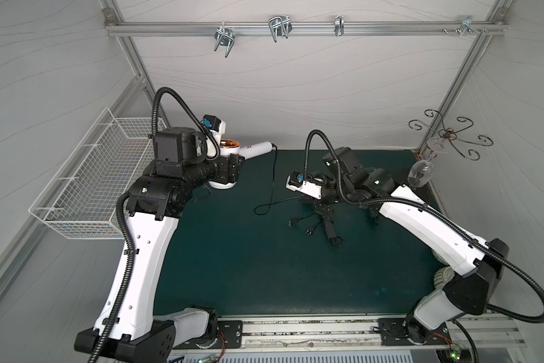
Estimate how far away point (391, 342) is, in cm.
73.3
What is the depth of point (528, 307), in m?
0.725
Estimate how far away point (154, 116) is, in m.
0.440
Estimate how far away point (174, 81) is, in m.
0.990
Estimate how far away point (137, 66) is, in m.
0.914
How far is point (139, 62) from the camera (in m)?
0.910
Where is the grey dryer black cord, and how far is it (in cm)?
(309, 232), 95.5 cm
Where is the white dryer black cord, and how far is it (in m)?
(254, 272), 0.860 m
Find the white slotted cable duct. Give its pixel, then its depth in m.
(223, 361), 0.710 m
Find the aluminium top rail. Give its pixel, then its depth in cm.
(500, 28), 80.4 cm
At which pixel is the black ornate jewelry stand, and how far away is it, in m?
(445, 141), 0.852 m
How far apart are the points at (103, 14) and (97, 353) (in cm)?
90.1
